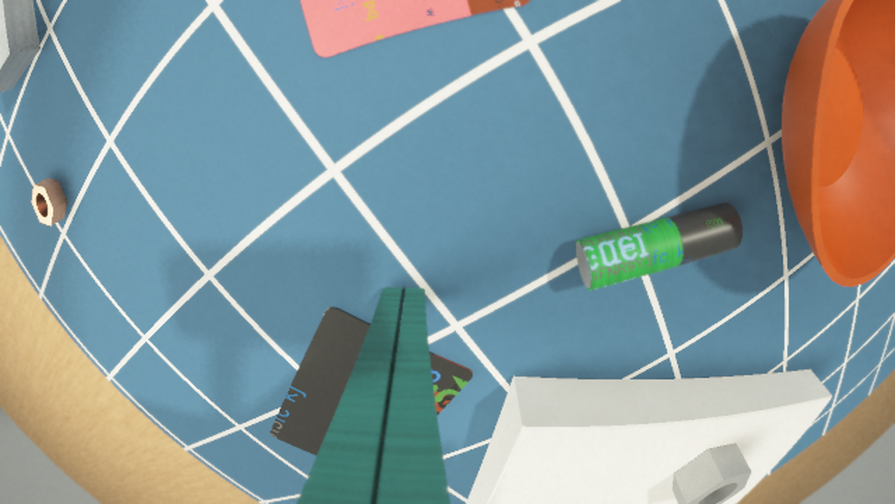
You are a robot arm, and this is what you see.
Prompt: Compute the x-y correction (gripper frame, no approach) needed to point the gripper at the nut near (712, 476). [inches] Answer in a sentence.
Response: Aiming the tool tip at the nut near (712, 476) without moving forward requires 4.7 inches to the right and 2.6 inches down.

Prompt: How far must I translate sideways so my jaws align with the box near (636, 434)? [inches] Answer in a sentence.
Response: With respect to the gripper tips, the lateral displacement of the box near (636, 434) is 3.0 inches to the right.

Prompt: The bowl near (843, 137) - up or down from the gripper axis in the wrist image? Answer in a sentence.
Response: Per the wrist feed, pointing the jaws at the bowl needs a move up.

